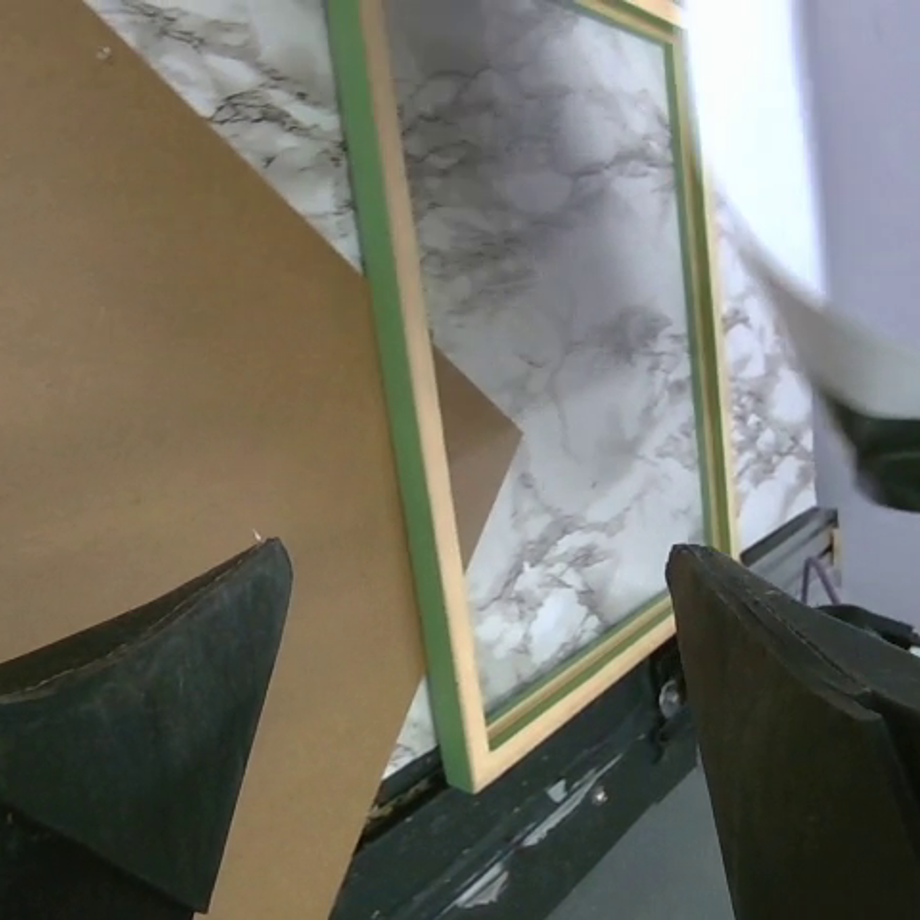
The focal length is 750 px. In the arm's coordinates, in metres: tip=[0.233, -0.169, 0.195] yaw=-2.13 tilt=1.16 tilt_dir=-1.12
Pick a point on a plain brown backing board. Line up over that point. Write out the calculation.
Plain brown backing board: pixel (138, 368)
Spot straight below the gripper: (112, 528)
Gap right in the image ~ 0.008 m
Gap up in the image ~ 0.057 m
Image right, in the arm's axes = (cos(yaw), sin(yaw)) = (cos(-2.13), sin(-2.13)) = (-0.531, -0.848)
Image up, in the arm's axes = (-sin(yaw), cos(yaw)) = (0.848, -0.531)
Move = gap right * image right + gap up * image up = 0.008 * (-0.531, -0.848) + 0.057 * (0.848, -0.531) = (0.044, -0.037) m
Goal = tip + move = (0.233, -0.169) + (0.044, -0.037) = (0.277, -0.206) m
Length of the move = sqrt(0.044**2 + (-0.037)**2) = 0.057 m
Lined up before the move (within 0.02 m)? 0.057 >= 0.02, so no
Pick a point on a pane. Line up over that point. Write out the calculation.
Pane: pixel (535, 104)
Spot straight below the gripper: (112, 528)
Gap right in the image ~ 0.232 m
Gap up in the image ~ 0.236 m
Image right, in the arm's axes = (cos(yaw), sin(yaw)) = (cos(-2.13), sin(-2.13)) = (-0.531, -0.848)
Image up, in the arm's axes = (-sin(yaw), cos(yaw)) = (0.848, -0.531)
Move = gap right * image right + gap up * image up = 0.232 * (-0.531, -0.848) + 0.236 * (0.848, -0.531) = (0.077, -0.322) m
Goal = tip + move = (0.233, -0.169) + (0.077, -0.322) = (0.310, -0.491) m
Length of the move = sqrt(0.077**2 + (-0.322)**2) = 0.331 m
Lined up before the move (within 0.02 m)? 0.331 >= 0.02, so no
